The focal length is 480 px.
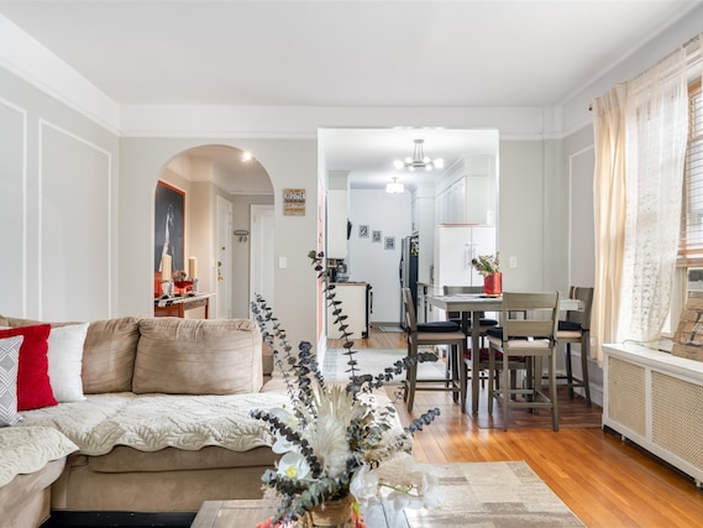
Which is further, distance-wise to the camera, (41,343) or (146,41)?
(146,41)

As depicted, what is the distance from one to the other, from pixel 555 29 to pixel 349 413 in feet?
10.3

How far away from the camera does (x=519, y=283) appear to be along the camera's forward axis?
190 inches

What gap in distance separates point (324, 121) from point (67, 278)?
8.69 ft

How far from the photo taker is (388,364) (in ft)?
18.3

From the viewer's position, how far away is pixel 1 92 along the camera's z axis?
2.97 meters

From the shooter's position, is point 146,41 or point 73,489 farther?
point 146,41

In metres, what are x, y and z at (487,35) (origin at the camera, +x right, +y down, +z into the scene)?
(0.91, -1.53, 3.26)

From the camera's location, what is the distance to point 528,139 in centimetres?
481

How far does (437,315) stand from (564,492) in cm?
467

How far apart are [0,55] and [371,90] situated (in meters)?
2.71

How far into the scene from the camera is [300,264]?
15.6 feet

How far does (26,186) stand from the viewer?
318cm

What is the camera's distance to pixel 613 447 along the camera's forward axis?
3.11 meters

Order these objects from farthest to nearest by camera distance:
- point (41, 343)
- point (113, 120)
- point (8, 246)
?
point (113, 120), point (8, 246), point (41, 343)

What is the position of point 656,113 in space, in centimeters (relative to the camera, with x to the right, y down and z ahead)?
(197, -97, 316)

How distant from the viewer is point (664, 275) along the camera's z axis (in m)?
3.04

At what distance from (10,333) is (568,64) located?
4.10 metres

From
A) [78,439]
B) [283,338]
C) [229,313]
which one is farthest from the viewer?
[229,313]

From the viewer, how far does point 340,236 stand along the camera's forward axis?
763 cm

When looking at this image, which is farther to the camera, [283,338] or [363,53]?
[363,53]

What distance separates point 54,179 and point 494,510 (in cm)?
357

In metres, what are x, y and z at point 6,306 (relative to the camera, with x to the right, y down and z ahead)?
(-2.15, 0.26, 2.99)
